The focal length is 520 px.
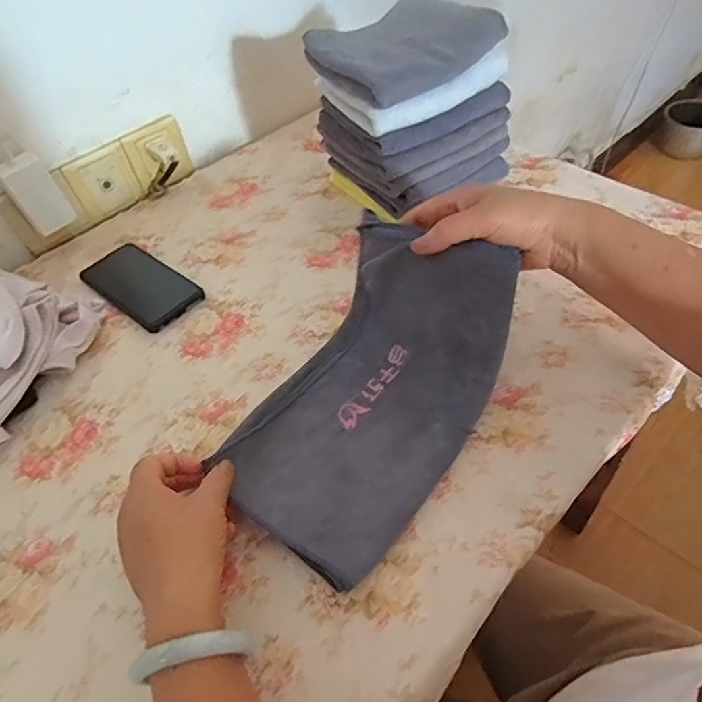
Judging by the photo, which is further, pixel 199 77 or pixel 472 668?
pixel 199 77

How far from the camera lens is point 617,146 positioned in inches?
78.53

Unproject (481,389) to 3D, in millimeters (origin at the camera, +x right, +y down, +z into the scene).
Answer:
(115, 35, 445)

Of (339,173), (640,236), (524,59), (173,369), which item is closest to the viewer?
(640,236)

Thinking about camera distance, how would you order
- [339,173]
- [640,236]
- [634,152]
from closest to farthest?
[640,236] → [339,173] → [634,152]

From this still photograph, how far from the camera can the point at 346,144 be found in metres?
0.650

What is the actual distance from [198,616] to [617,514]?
1.083 meters

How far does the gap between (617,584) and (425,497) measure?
917mm

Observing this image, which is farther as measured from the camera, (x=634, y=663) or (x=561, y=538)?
(x=561, y=538)

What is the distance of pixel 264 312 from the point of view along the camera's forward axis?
1.932ft

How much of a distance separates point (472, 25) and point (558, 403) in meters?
0.409

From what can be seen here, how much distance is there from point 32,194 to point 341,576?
572 millimetres

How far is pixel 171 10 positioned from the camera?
72.2 cm

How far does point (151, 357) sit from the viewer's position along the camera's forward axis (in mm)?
559

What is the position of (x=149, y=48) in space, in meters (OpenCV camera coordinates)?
(-0.266, -0.398, 0.733)

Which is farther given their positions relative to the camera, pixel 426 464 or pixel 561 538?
pixel 561 538

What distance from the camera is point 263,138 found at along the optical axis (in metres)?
0.868

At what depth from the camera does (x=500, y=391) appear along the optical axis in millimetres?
483

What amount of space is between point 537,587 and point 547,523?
0.755 ft

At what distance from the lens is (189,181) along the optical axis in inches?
31.74

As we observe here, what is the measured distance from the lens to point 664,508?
1.084 meters

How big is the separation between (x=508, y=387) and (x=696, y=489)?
88.5cm

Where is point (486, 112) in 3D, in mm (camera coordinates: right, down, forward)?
(161, -278, 623)
